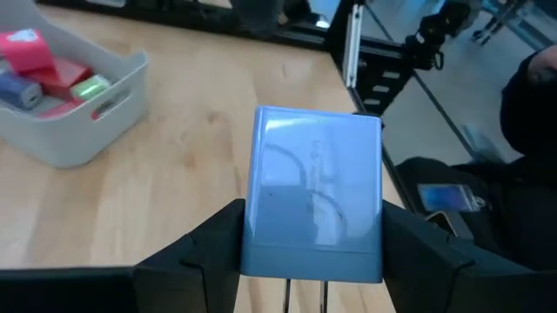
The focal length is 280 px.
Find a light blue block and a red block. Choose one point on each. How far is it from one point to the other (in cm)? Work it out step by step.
Light blue block: pixel (312, 226), depth ≈ 9.0 cm
Red block: pixel (58, 77), depth ≈ 32.1 cm
Offset across the image ≈ 28.9 cm
Depth offset = 32.1 - 9.0 = 23.1 cm
Distance = √(offset across the image² + depth offset²) = √(28.9² + 23.1²) = 37.0 cm
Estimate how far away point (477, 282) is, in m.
0.054
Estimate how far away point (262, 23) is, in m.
0.207
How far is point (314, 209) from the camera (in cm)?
9.1
